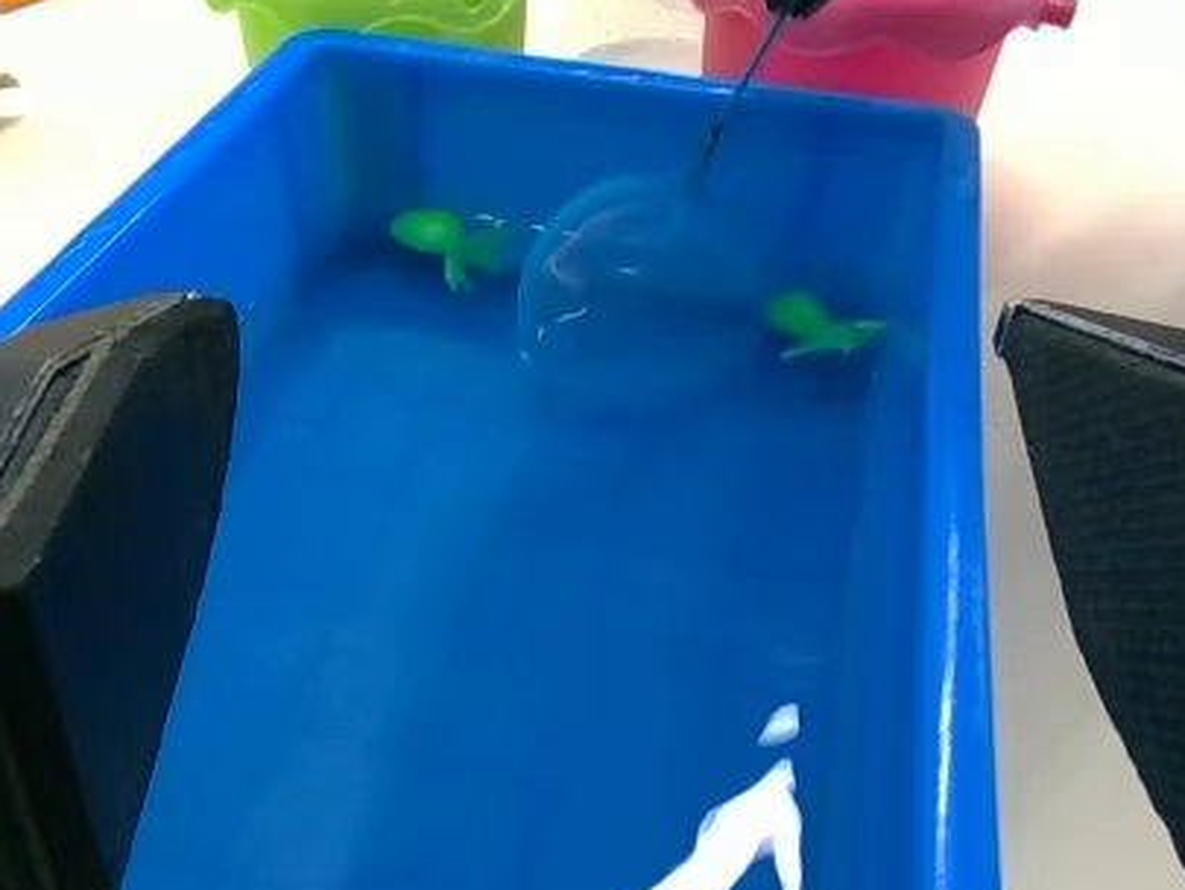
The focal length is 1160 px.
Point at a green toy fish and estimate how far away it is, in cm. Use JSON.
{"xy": [431, 232], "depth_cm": 33.9}
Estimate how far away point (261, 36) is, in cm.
34.5
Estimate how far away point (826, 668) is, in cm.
22.8
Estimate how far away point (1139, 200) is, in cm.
41.5
